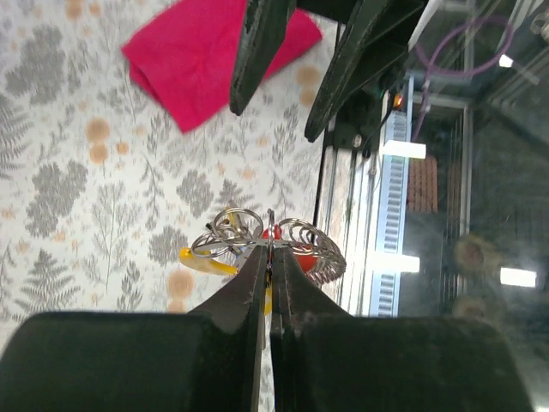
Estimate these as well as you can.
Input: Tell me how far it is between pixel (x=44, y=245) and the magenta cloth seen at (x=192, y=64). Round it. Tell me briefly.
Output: The Euclidean distance from pixel (x=44, y=245) to the magenta cloth seen at (x=192, y=64) measures 36 centimetres.
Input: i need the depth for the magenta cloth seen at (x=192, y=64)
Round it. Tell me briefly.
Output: The magenta cloth seen at (x=192, y=64) is at a depth of 53 centimetres.
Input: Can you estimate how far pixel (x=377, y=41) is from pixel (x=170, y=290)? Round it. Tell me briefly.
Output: The segment joining pixel (x=170, y=290) and pixel (x=377, y=41) has a length of 43 centimetres.
